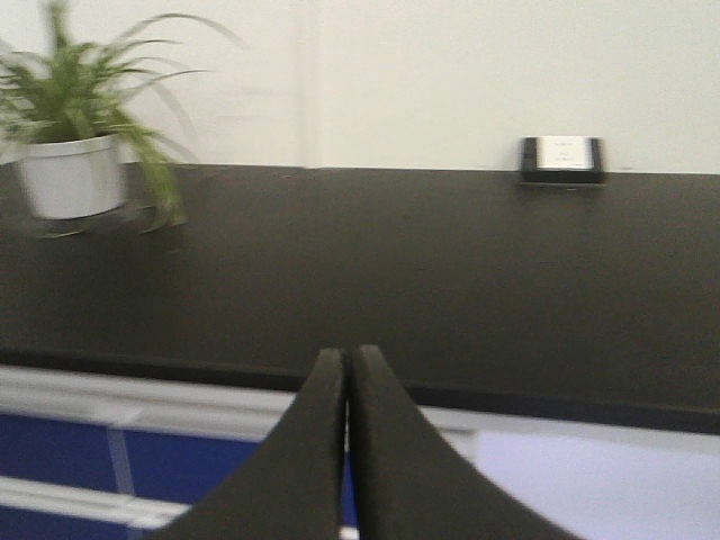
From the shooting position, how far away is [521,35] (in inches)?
40.57

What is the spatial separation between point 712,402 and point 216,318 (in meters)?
0.463

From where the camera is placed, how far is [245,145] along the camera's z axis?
1227 mm

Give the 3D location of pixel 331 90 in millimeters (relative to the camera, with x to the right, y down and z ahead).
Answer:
(-26, -321, 1145)

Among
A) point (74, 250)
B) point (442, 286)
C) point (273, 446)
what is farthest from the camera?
point (74, 250)

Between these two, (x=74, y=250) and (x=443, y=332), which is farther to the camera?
(x=74, y=250)

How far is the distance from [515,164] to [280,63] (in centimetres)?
52.1

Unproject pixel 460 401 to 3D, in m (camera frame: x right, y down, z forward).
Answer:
(0.101, 0.135, 0.485)

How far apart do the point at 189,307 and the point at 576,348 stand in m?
0.407

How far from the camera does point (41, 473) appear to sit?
665mm

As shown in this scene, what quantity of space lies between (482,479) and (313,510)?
2.2cm

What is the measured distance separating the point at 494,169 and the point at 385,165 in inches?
8.79

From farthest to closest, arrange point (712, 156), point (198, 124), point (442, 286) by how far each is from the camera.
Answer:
point (198, 124) > point (712, 156) > point (442, 286)

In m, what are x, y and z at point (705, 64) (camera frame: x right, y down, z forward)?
(0.639, -0.321, 0.984)

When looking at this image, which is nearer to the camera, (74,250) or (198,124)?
(74,250)

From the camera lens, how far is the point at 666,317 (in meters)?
0.573

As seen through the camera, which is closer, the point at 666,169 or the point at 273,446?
the point at 273,446

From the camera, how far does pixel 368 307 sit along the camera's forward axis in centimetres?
61.2

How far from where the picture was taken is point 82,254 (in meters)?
0.778

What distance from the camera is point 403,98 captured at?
112.3 centimetres

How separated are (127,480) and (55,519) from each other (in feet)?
0.444

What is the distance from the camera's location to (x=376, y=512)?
0.064m

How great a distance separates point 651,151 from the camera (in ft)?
3.489
